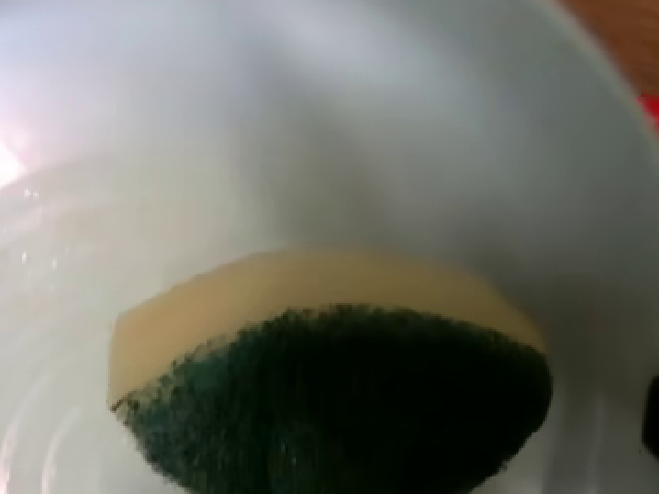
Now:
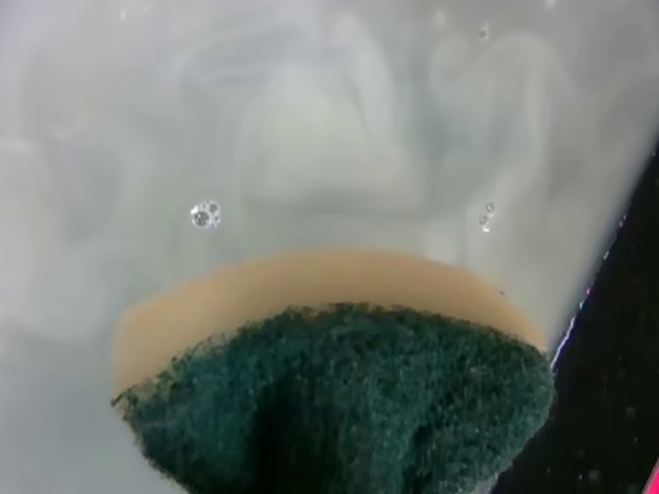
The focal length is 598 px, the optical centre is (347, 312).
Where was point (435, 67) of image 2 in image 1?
out of view
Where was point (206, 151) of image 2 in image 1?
out of view
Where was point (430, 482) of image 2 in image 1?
on the gripper
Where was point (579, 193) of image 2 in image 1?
out of view
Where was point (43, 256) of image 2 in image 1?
out of view
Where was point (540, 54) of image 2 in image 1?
out of view
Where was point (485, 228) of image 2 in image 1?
out of view
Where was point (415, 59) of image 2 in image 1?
out of view
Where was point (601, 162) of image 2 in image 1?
out of view
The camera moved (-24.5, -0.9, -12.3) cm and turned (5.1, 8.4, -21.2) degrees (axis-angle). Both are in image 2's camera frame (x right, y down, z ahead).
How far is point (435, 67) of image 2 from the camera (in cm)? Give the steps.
In image 1: out of view, so can't triangulate
Estimated depth ≈ 14.2 cm
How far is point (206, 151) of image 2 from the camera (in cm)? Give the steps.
In image 1: out of view, so can't triangulate
Estimated depth ≈ 12.5 cm
